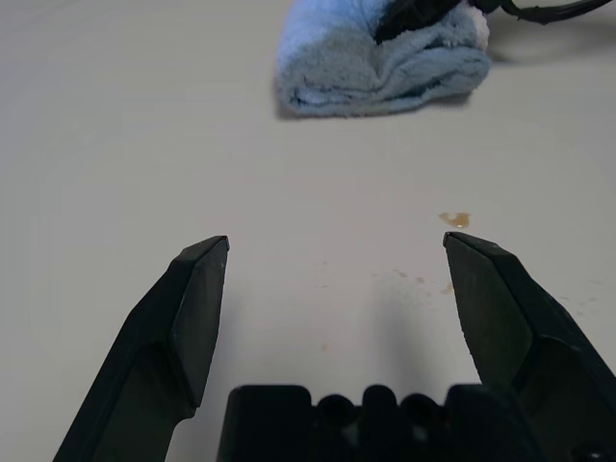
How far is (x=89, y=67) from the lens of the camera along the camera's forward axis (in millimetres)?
325

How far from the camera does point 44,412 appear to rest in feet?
0.50

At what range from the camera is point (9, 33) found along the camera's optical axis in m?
0.37

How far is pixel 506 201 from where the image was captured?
0.695ft

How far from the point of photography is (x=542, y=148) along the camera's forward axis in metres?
0.24

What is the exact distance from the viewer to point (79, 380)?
16.0cm

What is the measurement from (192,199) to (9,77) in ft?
0.78

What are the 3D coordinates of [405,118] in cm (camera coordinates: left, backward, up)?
(-6.6, -26.3, 7.8)

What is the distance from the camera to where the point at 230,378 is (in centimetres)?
15.9

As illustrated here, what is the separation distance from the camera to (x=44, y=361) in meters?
0.17

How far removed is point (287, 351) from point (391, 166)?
13.0cm

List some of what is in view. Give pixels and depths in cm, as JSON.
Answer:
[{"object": "rag", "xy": [380, 63], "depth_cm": 25.4}]

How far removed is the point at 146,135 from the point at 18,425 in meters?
0.18

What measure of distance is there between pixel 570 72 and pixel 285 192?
24.3 cm

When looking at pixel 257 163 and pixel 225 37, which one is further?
pixel 225 37

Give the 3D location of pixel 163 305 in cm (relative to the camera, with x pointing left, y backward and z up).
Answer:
(3.3, -8.6, -1.7)

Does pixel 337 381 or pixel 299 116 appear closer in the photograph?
pixel 337 381
